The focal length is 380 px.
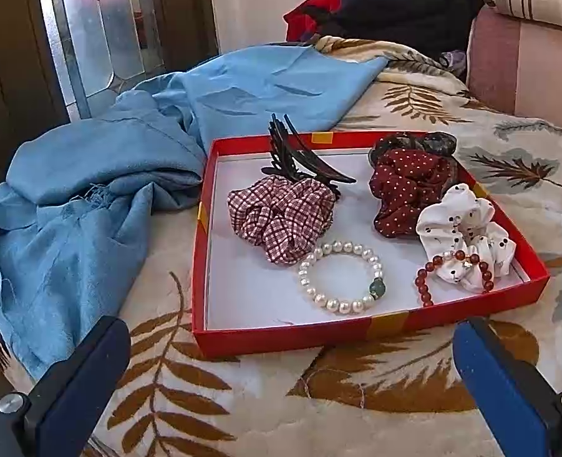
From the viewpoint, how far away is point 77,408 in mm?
75

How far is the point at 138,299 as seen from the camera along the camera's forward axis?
0.964 feet

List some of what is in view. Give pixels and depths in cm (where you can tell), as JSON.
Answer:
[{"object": "white scrunchie", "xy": [465, 221], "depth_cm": 27.8}, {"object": "blue cloth", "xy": [96, 190], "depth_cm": 35.1}, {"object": "red bead bracelet", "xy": [453, 276]}, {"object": "red tray", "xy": [234, 340], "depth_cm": 23.4}, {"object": "plaid scrunchie", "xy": [282, 212], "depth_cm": 30.8}, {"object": "dark red dotted scrunchie", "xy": [411, 184], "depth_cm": 31.9}]

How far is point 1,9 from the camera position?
0.606 metres

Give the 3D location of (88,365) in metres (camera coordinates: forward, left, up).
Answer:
(0.083, 0.048, -0.035)

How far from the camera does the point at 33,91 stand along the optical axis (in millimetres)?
766

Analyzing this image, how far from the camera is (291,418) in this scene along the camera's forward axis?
8.33 inches

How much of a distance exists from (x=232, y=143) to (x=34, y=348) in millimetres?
304

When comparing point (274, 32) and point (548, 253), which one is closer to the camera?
point (548, 253)

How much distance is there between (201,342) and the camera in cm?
23.5

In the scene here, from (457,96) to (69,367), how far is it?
2.351 ft

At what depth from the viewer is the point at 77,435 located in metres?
0.072

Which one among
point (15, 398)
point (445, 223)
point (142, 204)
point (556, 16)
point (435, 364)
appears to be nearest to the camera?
point (15, 398)

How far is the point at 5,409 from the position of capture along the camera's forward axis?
0.200 ft

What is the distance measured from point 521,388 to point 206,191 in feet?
1.045

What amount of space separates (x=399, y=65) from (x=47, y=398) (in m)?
0.773

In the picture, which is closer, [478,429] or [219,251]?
[478,429]

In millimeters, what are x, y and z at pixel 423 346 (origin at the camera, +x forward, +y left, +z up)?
(238, -95, -81)
